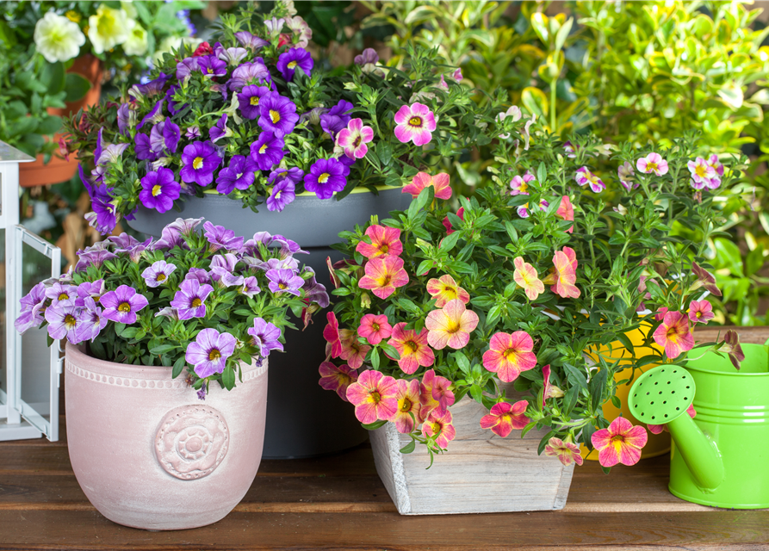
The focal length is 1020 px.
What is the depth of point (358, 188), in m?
0.78
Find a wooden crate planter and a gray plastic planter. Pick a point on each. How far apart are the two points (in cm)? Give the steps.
Wooden crate planter: at (470, 471), depth ≈ 71.4 cm
Gray plastic planter: at (306, 350), depth ≈ 79.3 cm
Difference in the image plane ≈ 14.4 cm
Depth difference = 79.3 - 71.4 = 7.9 cm
Total distance = √(difference in the image plane² + depth difference²) = √(14.4² + 7.9²) = 16.4 cm
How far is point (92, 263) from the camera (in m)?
0.68
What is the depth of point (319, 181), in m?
0.74
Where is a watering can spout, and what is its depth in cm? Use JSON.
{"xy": [672, 412], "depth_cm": 70.4}
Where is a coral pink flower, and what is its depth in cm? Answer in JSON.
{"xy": [450, 325], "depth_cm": 65.7}
